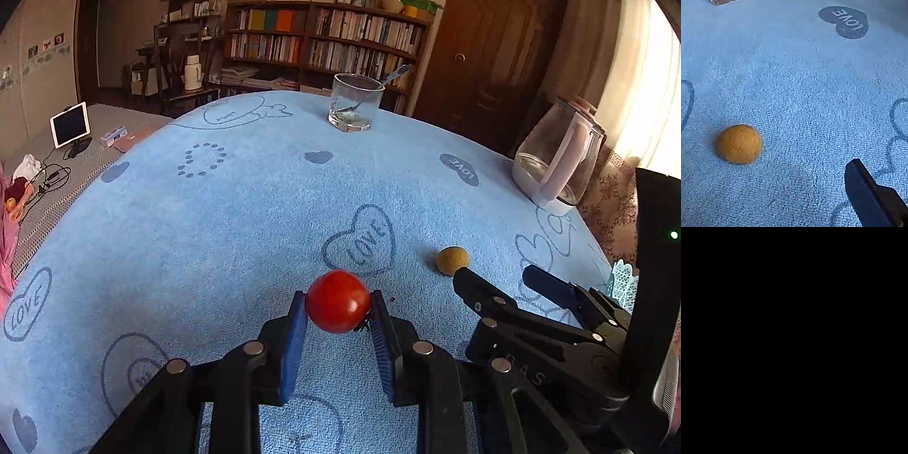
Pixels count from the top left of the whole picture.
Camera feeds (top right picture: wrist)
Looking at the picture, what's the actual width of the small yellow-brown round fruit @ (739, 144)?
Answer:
1.3 inches
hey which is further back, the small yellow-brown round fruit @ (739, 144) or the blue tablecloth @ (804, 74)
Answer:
The blue tablecloth
